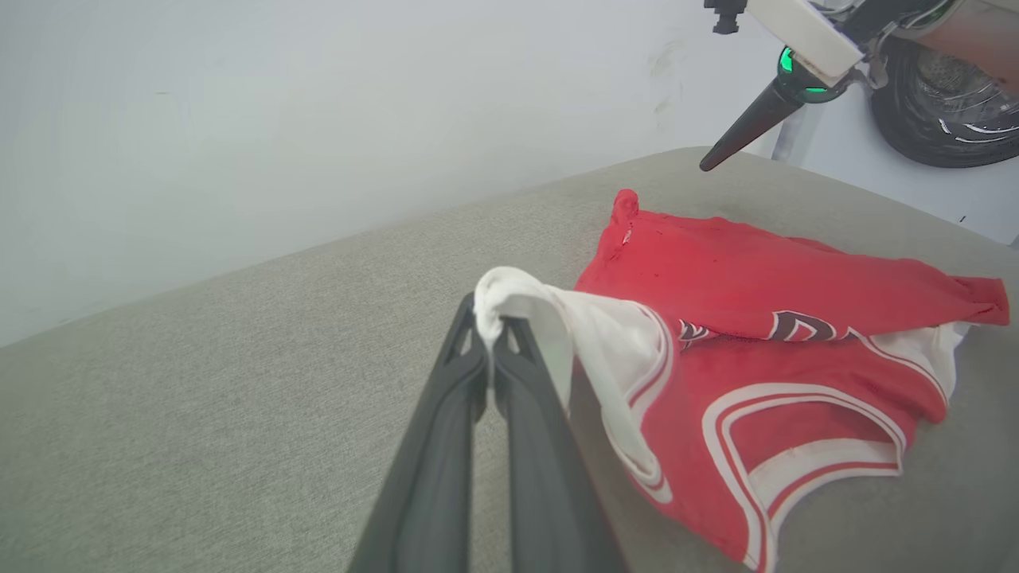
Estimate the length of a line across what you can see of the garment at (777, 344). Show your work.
True size ≈ 31.2 cm
Endpoints: (621, 192), (901, 465)
Size in the image = sqrt((901 - 621)^2 + (465 - 192)^2) = 391 px
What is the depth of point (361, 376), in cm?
26.8
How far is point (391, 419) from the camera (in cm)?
24.1
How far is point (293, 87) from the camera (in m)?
0.505
